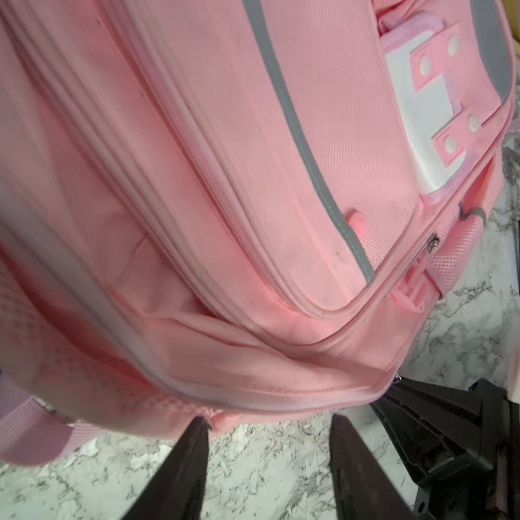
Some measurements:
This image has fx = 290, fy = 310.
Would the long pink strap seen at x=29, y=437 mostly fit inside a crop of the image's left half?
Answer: yes
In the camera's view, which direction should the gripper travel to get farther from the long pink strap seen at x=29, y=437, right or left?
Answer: right
